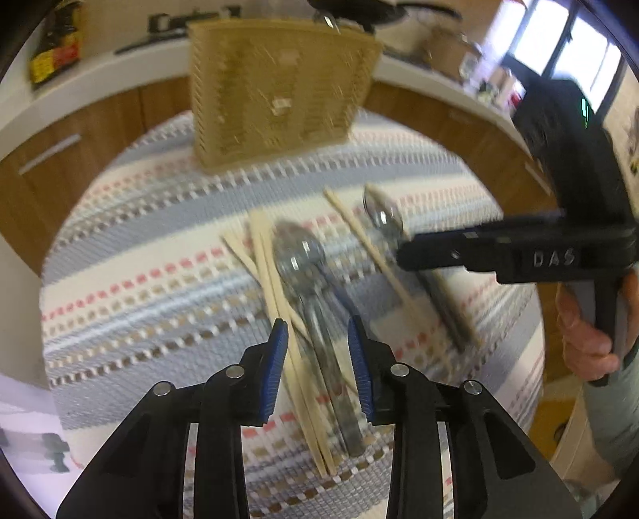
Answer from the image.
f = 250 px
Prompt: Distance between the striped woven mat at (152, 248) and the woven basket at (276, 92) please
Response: around 0.165 metres

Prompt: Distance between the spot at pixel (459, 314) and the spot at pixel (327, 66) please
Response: around 0.256 metres

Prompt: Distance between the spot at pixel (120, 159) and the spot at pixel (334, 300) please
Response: around 0.288 metres

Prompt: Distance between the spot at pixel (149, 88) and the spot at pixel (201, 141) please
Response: around 0.177 metres

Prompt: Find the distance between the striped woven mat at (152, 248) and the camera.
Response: around 0.162 metres

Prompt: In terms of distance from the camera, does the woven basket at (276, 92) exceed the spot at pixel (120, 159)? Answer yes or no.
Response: no

